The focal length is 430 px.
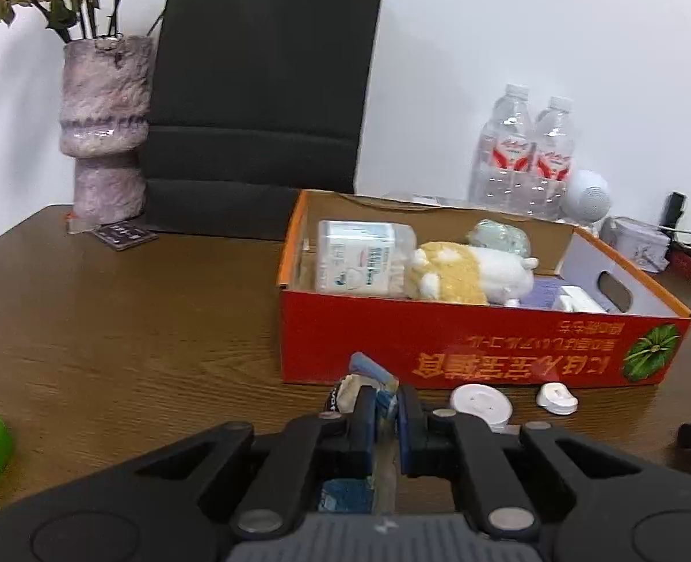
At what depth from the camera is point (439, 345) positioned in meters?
0.26

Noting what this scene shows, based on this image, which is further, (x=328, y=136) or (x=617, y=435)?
(x=328, y=136)

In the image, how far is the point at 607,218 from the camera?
2.041 ft

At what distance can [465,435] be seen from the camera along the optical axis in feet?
0.29

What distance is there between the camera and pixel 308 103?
44.2 centimetres

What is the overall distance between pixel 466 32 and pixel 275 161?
1.041ft

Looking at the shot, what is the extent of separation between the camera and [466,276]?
0.34 m

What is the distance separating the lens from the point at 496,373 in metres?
0.28

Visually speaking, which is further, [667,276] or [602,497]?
[667,276]

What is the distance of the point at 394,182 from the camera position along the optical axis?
603mm

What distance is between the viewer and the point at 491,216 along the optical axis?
0.46 meters

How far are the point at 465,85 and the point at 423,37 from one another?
3.52 inches

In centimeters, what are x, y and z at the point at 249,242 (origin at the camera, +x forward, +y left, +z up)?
(48.8, 11.1, 4.4)

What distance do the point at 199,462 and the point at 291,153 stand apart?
1.386ft

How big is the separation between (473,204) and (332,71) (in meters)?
0.28

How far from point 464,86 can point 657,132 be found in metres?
0.36

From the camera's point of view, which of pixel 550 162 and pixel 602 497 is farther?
pixel 550 162

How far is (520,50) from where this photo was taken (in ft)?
1.68

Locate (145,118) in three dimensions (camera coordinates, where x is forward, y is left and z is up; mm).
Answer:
(467, 251, 199)

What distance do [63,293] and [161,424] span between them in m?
0.21

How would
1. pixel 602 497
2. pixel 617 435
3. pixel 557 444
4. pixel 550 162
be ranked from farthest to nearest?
1. pixel 550 162
2. pixel 617 435
3. pixel 557 444
4. pixel 602 497

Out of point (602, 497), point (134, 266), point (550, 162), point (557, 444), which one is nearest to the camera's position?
point (602, 497)

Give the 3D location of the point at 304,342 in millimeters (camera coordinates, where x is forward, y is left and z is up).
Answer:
(259, 25, -37)
